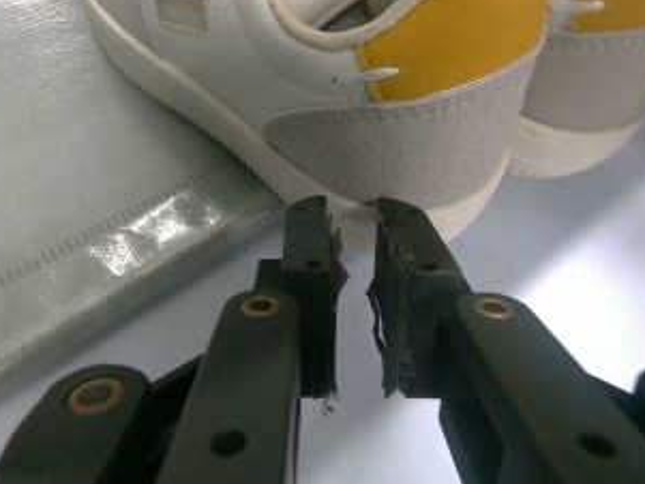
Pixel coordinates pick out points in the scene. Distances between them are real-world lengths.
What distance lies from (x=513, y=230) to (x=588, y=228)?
0.030 metres

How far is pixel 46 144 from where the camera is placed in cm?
14.1

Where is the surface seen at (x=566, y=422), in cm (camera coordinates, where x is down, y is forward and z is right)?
(2.0, 5.1, 2.7)

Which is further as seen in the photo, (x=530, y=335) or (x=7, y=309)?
(x=7, y=309)

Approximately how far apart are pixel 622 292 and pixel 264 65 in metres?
0.140

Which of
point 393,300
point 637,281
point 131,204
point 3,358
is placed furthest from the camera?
point 637,281

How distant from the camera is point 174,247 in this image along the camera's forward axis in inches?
5.32

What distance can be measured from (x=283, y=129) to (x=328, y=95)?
0.051 feet

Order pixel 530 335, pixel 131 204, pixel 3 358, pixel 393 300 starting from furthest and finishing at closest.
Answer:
pixel 131 204
pixel 3 358
pixel 393 300
pixel 530 335

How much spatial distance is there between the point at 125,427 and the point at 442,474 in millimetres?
98

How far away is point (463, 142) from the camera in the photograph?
0.092 metres

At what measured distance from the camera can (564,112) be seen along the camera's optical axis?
12.9 cm

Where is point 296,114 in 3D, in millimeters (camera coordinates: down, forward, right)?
(-26, 95, -5)

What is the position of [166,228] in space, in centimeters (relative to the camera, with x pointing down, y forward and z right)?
(-0.4, 13.7, -4.6)

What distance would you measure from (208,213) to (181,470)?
0.333 feet

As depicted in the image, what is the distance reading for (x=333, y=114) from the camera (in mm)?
90

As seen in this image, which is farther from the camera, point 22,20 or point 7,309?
point 22,20

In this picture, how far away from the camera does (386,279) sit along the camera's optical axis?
0.091 m

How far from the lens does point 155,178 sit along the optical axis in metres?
0.143

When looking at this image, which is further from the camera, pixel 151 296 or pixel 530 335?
pixel 151 296

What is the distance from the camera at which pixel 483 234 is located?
6.15 inches

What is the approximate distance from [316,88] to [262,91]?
1.4cm

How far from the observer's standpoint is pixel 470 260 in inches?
5.96
